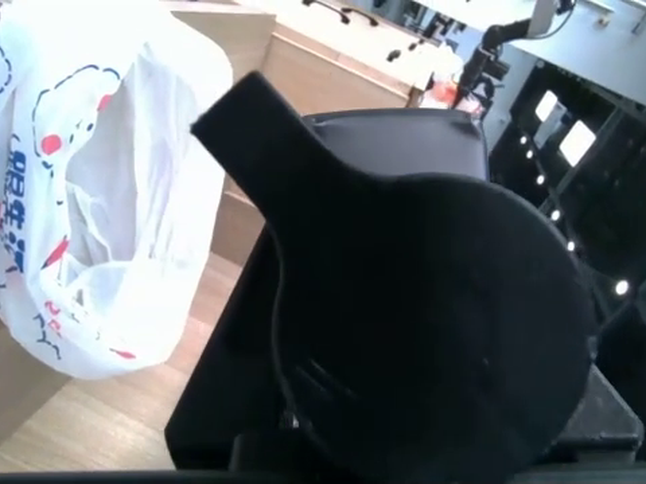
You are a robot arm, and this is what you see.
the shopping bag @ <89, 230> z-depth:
0.473 m.
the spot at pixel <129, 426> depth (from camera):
0.580 m.
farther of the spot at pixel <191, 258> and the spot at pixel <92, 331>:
The spot at pixel <191, 258>.
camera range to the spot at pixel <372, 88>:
0.722 m.
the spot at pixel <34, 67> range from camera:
0.270 m.
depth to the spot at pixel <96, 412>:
0.578 m.
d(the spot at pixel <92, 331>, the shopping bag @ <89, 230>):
0.151 m.
